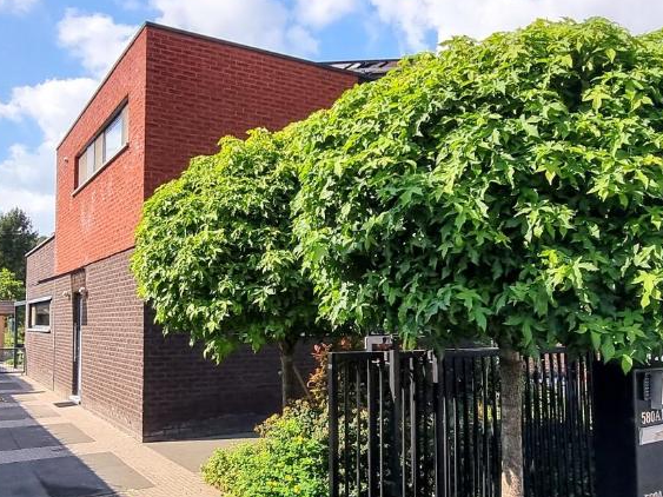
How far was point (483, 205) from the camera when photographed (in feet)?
8.91

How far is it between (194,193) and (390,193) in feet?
12.2

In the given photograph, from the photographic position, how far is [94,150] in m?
12.2

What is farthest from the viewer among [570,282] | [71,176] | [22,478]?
[71,176]

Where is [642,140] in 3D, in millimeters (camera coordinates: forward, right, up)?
(2772, 1368, 473)

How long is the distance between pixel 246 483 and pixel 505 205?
3892 millimetres

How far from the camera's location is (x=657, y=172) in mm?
2672

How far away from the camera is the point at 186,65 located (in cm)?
933

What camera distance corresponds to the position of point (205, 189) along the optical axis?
240 inches

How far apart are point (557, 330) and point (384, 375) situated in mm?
1847

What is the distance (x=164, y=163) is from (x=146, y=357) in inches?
110

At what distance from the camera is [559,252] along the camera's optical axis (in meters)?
2.73

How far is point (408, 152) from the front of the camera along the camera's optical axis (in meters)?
3.02

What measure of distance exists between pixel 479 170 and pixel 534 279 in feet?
1.79

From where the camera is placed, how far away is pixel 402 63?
141 inches

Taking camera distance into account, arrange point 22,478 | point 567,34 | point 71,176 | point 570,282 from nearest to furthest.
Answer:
1. point 570,282
2. point 567,34
3. point 22,478
4. point 71,176

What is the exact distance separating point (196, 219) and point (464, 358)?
9.26 ft

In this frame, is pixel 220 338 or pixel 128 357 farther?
pixel 128 357

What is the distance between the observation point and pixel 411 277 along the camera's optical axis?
310cm

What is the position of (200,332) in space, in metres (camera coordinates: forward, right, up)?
(5.93, -1.26, -0.81)

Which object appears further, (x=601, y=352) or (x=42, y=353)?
(x=42, y=353)

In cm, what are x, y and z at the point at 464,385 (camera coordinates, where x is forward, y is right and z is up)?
(469, 101, -104)

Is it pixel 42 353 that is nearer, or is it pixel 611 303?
pixel 611 303
